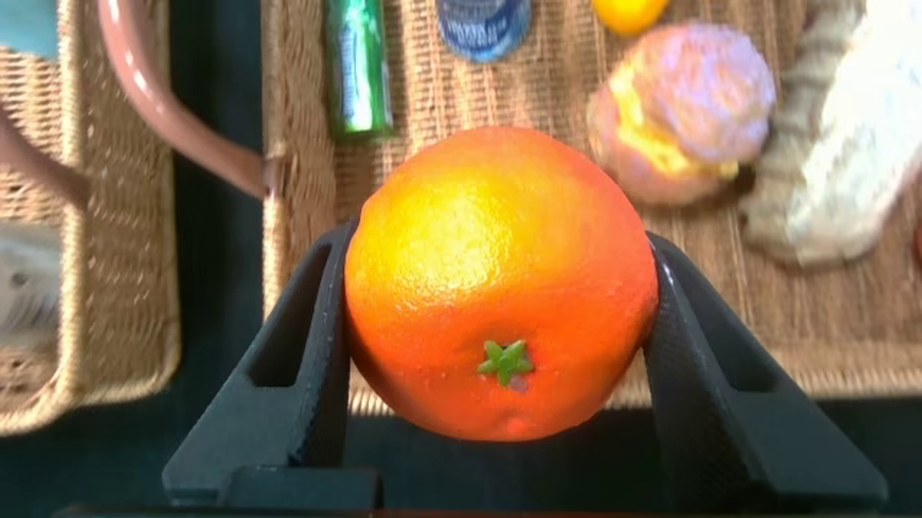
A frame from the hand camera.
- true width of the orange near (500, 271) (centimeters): 6.8
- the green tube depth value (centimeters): 23.6
